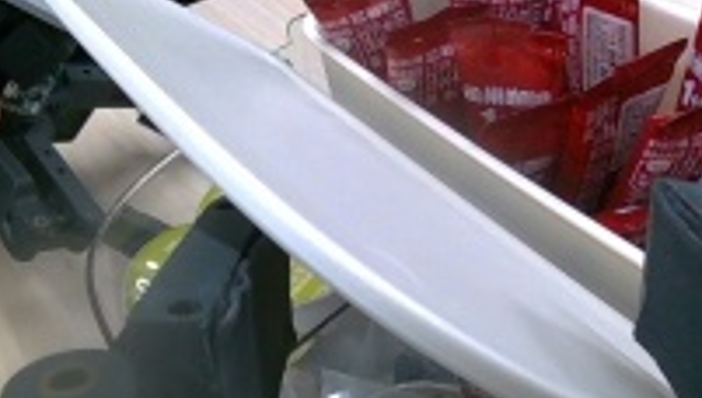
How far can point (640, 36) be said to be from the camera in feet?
0.619

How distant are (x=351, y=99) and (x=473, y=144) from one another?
0.045 meters

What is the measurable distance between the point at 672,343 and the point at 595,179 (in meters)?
0.090

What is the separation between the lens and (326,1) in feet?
0.659

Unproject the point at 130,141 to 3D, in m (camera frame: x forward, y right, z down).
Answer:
(0.430, -0.121, -0.032)

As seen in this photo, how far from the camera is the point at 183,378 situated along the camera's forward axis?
0.074 metres

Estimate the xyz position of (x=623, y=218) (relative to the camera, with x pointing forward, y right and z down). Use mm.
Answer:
(161, 59, 4)

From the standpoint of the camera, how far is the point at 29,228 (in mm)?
304

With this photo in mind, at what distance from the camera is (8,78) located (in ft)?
1.076

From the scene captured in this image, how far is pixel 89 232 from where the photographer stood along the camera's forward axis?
0.316m

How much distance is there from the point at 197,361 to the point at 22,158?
27.6 centimetres

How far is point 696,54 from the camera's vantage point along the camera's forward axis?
0.555ft

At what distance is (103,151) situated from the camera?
0.427 meters

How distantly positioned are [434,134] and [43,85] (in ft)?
0.711

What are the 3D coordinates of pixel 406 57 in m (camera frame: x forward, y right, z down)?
(0.185, 0.014, -0.035)

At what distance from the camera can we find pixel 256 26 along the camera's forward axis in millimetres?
513

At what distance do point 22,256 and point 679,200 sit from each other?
270 mm

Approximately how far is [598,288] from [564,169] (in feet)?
0.120
